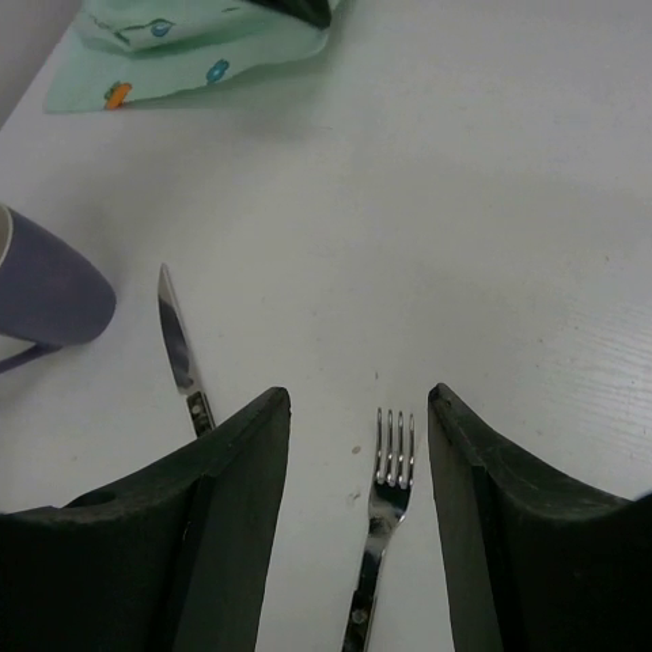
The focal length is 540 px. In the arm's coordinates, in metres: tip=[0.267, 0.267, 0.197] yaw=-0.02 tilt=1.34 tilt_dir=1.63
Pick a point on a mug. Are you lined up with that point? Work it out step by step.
Mug: pixel (12, 281)
Spot straight below the gripper: (469, 491)
Gap right in the picture ≈ -0.263 m
Gap up in the picture ≈ 0.132 m
Picture right, in the arm's axes = (cos(yaw), sin(yaw)) = (cos(-0.02), sin(-0.02)) = (1.000, -0.020)
Picture up, in the arm's axes = (-sin(yaw), cos(yaw)) = (0.020, 1.000)
Move = gap right × picture right + gap up × picture up = -0.263 × (1.000, -0.020) + 0.132 × (0.020, 1.000) = (-0.260, 0.137) m
Target = tip + move = (0.267, 0.267) + (-0.260, 0.137) = (0.007, 0.404) m
Length of the move = √((-0.260)² + 0.137²) = 0.294 m
Lined up (within 0.02 m)? 0.294 ≥ 0.02, so no
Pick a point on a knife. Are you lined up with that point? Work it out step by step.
Knife: pixel (185, 370)
Spot straight below the gripper: (469, 491)
Gap right in the picture ≈ -0.194 m
Gap up in the picture ≈ 0.095 m
Picture right, in the arm's axes = (cos(yaw), sin(yaw)) = (cos(-0.02), sin(-0.02)) = (1.000, -0.020)
Picture up, in the arm's axes = (-sin(yaw), cos(yaw)) = (0.020, 1.000)
Move = gap right × picture right + gap up × picture up = -0.194 × (1.000, -0.020) + 0.095 × (0.020, 1.000) = (-0.192, 0.099) m
Target = tip + move = (0.267, 0.267) + (-0.192, 0.099) = (0.075, 0.366) m
Length of the move = √((-0.192)² + 0.099²) = 0.216 m
Lined up (within 0.02 m)? 0.216 ≥ 0.02, so no
